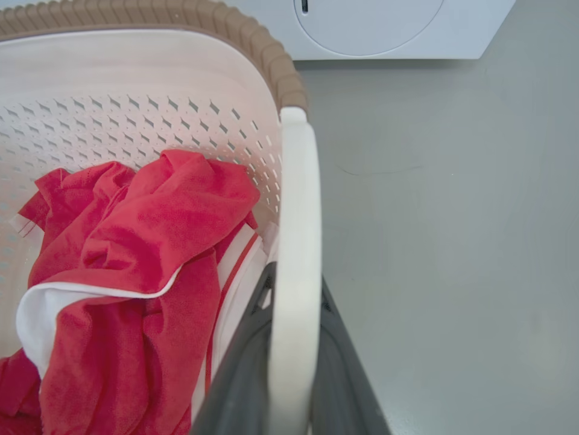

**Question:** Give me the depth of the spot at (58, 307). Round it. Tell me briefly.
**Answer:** Close to 11 cm.

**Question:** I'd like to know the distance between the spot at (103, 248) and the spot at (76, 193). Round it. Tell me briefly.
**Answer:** That's roughly 12 cm.

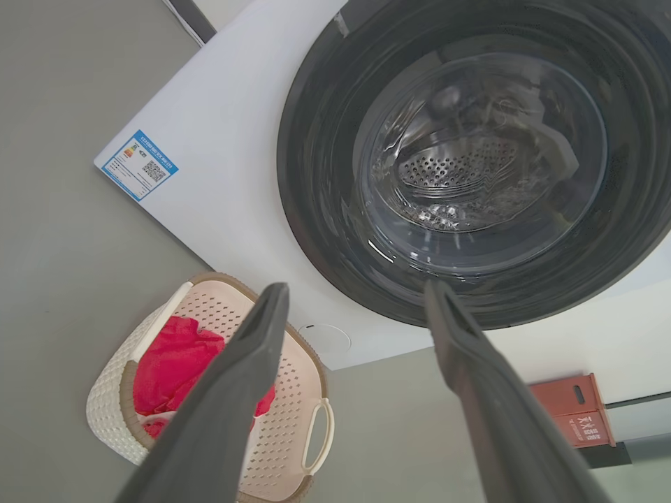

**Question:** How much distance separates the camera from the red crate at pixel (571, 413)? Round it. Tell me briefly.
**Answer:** 153 cm from the camera.

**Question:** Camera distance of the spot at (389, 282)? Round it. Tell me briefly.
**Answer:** 58 cm, roughly.

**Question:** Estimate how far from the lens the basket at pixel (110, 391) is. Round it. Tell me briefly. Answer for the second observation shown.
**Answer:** It's about 37 cm away.

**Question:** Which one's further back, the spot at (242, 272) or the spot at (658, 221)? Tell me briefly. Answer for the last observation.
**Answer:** The farther one is the spot at (242, 272).

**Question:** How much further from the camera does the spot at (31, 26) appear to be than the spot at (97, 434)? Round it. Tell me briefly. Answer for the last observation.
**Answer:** Looks like 18 cm.

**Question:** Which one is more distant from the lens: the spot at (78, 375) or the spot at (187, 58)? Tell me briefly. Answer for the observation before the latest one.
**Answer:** The spot at (187, 58) sits farther back.

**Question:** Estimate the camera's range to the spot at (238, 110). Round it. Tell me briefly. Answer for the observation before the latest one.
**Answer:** Roughly 16 cm from the viewpoint.

